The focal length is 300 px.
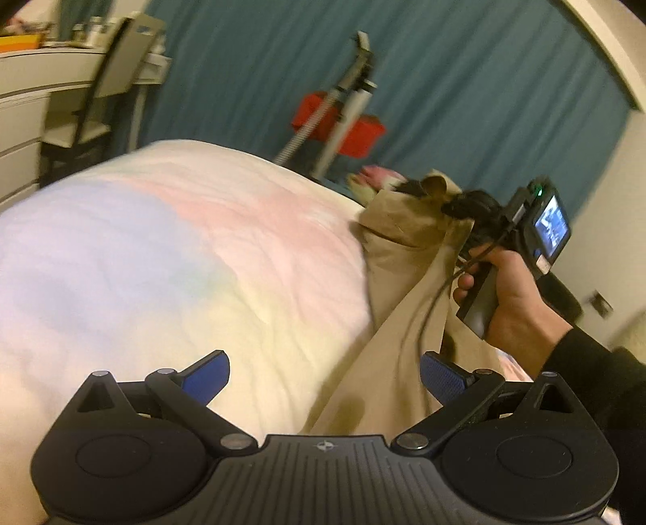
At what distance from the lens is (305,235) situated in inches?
19.61

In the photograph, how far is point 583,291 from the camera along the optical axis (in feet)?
5.192

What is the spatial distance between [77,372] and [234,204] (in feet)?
1.187

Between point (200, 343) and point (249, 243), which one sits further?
point (249, 243)

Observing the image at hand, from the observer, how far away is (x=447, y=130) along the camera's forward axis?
1486 millimetres

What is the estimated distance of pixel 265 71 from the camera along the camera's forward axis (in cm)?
132.8

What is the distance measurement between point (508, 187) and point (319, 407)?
77.23 inches

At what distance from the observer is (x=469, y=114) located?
1.420 meters

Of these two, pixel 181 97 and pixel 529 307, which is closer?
pixel 529 307

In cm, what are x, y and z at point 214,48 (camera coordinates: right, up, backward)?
(-63.9, 129.9, -121.9)

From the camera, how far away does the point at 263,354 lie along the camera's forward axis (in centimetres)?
27.5

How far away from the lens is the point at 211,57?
124.7cm

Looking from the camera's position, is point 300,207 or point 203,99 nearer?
point 300,207

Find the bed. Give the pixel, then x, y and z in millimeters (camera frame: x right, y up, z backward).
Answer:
[181,259], at (-166, 29, -312)

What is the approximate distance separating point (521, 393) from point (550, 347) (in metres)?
0.204

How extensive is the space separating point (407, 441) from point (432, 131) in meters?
1.776

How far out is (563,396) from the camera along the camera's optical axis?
0.067 metres

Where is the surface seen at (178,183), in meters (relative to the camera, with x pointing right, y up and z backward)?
(-0.242, 0.161, -0.426)
